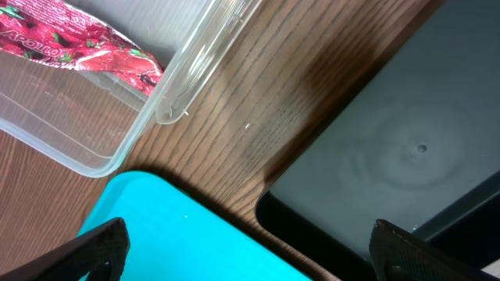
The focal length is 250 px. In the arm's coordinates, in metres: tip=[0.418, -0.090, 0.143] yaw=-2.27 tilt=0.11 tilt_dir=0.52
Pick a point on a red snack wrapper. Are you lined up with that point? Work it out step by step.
Red snack wrapper: at (52, 34)
Going straight down, the gripper lands at: (266, 116)
Gap right in the picture ≈ -0.162 m
Gap up in the picture ≈ 0.069 m
Picture right, in the arm's axes = (cos(yaw), sin(yaw)) = (cos(-2.27), sin(-2.27)) = (-0.644, -0.765)
Picture up, in the arm's axes = (-sin(yaw), cos(yaw)) = (0.765, -0.644)
Move = gap right · picture right + gap up · picture up = -0.162 · (-0.644, -0.765) + 0.069 · (0.765, -0.644) = (0.157, 0.079) m
New position = tip + move = (0.418, -0.090) + (0.157, 0.079) = (0.575, -0.011) m
Length of the move = √(0.157² + 0.079²) = 0.176 m
Lined up (within 0.02 m)? 0.176 ≥ 0.02, so no
